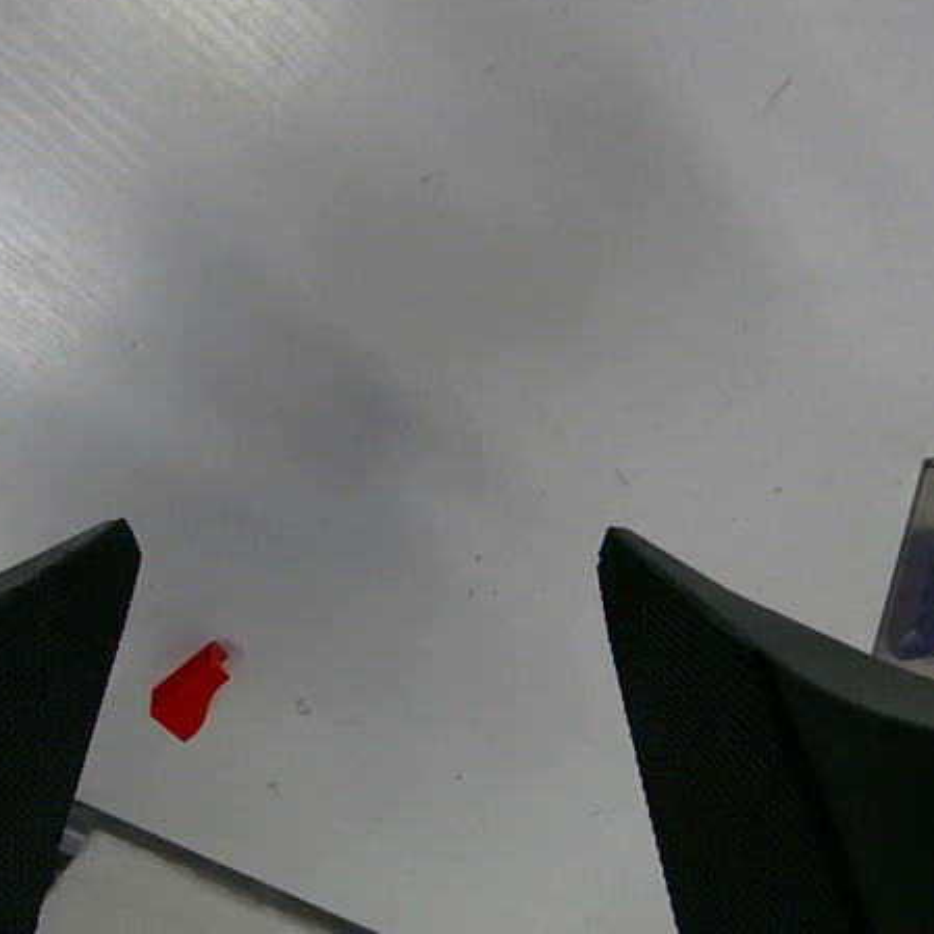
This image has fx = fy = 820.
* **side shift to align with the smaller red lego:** 7.5 cm left
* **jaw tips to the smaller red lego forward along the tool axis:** 3.5 cm
